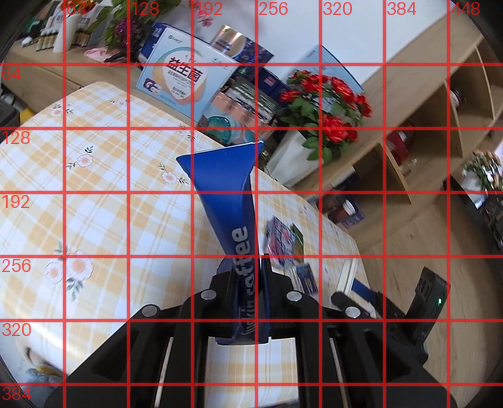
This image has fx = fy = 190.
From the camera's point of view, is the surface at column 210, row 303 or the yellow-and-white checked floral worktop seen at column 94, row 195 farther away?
yellow-and-white checked floral worktop seen at column 94, row 195
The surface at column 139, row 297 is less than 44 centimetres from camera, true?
Yes
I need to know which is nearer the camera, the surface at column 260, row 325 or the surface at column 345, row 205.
surface at column 260, row 325
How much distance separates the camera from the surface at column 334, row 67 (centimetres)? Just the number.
56.1
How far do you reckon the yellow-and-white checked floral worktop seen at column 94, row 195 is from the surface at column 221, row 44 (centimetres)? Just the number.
60.9
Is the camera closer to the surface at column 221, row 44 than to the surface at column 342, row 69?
Yes
